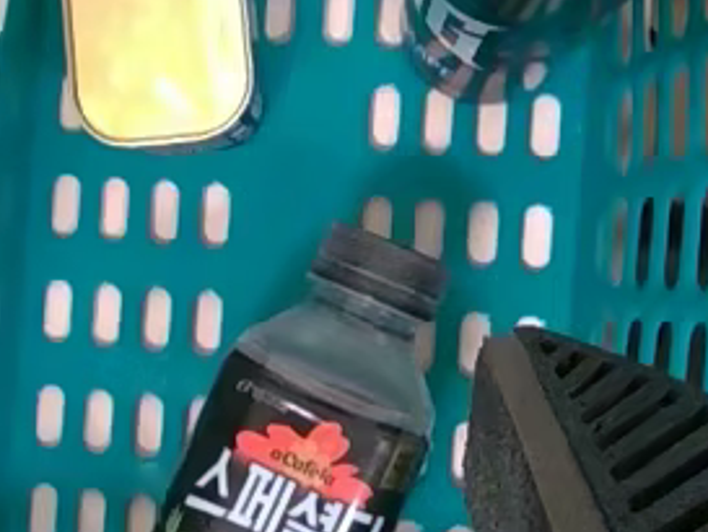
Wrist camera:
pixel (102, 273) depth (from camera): 351 mm
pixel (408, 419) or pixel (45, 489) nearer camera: pixel (408, 419)
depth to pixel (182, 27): 299 mm
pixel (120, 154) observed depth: 351 mm
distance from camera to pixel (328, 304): 300 mm
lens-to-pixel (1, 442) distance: 342 mm
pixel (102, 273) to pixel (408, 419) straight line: 129 mm
